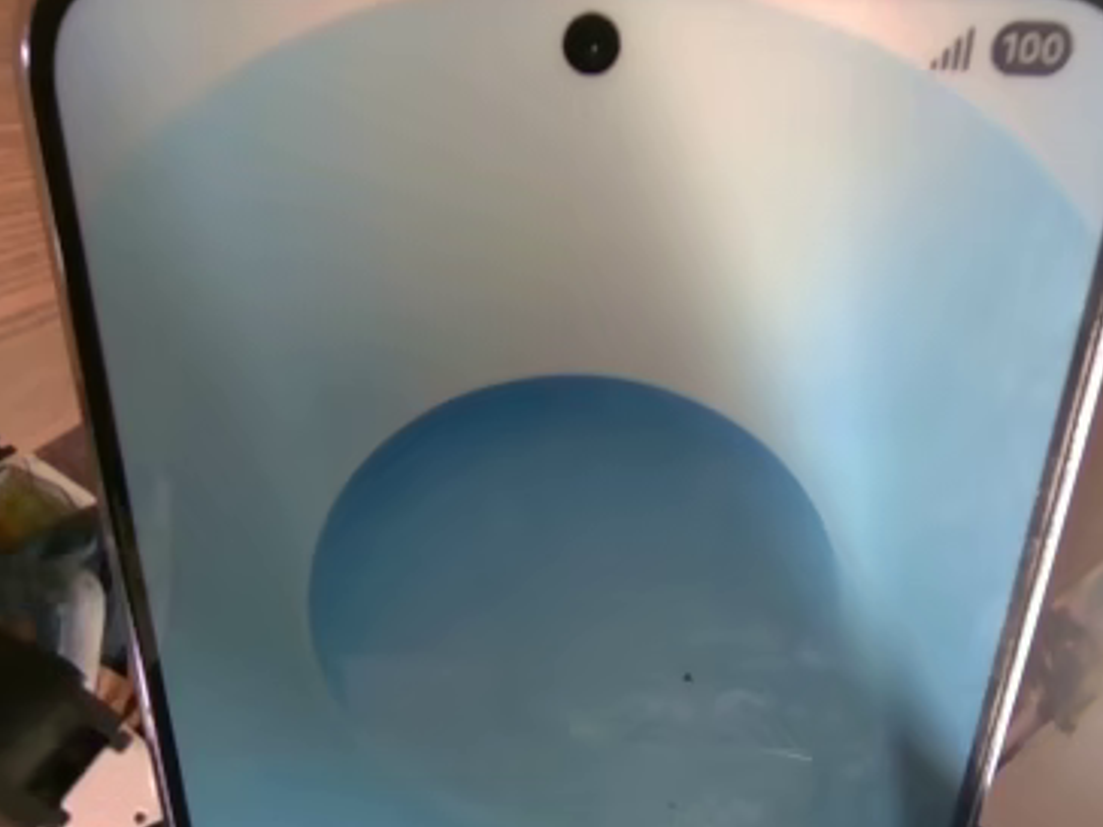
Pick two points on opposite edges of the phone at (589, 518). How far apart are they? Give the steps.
Actual span ≈ 7.1 cm
Endpoints: (110, 518), (1059, 518)
Span in the image = 1059 - 110 = 949 px
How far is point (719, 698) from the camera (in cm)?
8.1
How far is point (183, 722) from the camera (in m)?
0.081
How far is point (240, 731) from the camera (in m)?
0.081
